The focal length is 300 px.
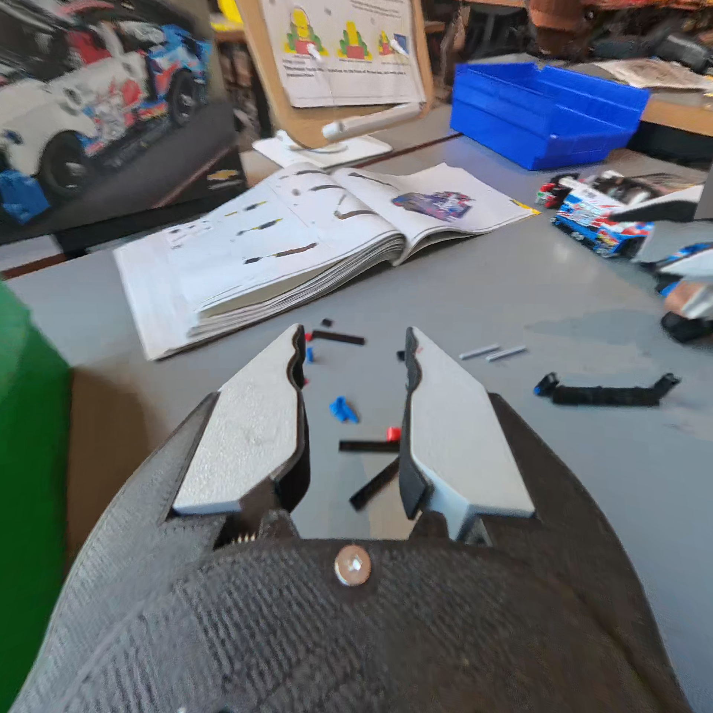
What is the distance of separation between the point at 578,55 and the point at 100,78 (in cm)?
116.8

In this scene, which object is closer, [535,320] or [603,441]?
[603,441]

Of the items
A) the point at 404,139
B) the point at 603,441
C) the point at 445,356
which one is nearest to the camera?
the point at 445,356

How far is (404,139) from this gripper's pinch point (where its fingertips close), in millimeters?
648

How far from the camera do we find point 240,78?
3056mm

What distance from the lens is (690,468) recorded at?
8.33 inches

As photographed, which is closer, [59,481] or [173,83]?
[59,481]

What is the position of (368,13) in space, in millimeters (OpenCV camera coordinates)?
(18, -492, 430)

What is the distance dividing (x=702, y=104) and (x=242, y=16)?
788 mm

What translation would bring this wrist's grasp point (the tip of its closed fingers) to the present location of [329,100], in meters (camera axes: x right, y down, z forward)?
(-0.037, -0.335, 0.256)

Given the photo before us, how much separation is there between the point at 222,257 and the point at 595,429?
14.73 inches

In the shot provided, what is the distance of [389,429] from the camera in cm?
21.3

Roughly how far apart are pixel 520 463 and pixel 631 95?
0.803m

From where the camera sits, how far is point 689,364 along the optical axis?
27.1cm

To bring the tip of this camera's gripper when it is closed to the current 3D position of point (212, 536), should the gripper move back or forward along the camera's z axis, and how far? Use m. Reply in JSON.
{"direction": "back", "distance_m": 0.095}

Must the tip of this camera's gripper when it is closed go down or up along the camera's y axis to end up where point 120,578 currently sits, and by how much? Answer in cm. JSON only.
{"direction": "down", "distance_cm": 5.3}

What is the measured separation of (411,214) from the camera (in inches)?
14.08

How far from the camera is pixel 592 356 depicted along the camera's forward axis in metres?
0.273

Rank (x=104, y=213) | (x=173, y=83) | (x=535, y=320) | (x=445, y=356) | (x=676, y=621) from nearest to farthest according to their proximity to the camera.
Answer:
(x=445, y=356) < (x=676, y=621) < (x=535, y=320) < (x=173, y=83) < (x=104, y=213)

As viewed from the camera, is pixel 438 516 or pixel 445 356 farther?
pixel 445 356

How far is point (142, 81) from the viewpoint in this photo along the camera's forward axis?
32.6cm

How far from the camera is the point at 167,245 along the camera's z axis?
34.2 cm

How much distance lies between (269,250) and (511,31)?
3539 mm

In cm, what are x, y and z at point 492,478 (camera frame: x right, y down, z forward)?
(3.1, 2.8, 6.8)

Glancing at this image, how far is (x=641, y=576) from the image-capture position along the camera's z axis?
17.2 centimetres

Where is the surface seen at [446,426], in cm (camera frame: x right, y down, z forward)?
(2.4, 1.9, 8.1)

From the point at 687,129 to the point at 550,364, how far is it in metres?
0.672
